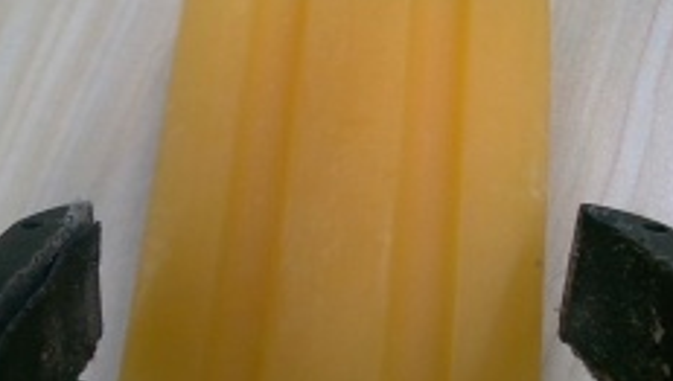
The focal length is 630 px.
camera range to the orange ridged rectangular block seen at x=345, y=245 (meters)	0.112
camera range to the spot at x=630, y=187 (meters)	0.144
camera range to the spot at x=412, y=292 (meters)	0.111
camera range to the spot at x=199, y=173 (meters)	0.118
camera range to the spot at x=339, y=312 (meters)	0.110
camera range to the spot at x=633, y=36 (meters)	0.153
